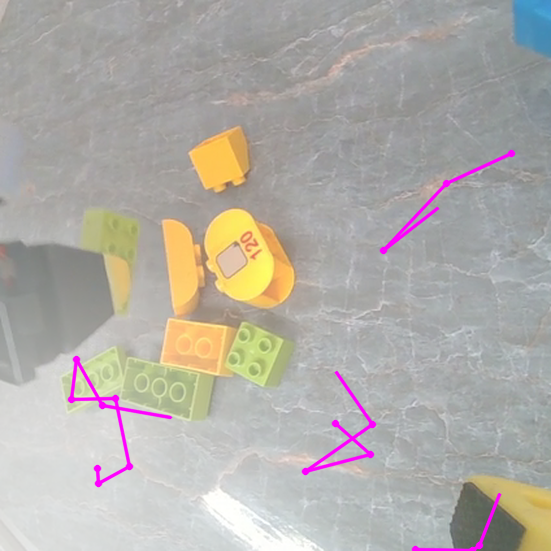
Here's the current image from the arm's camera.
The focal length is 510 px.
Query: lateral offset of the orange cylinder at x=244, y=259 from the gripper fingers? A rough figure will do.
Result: Right: 2 cm.
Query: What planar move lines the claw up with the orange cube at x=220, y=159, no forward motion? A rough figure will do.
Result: Right: 0 cm / up: 1 cm.
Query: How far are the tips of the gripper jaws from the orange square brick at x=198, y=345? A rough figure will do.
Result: Around 24 cm.
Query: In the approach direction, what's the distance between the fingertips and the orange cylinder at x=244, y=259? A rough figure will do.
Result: Around 23 cm.
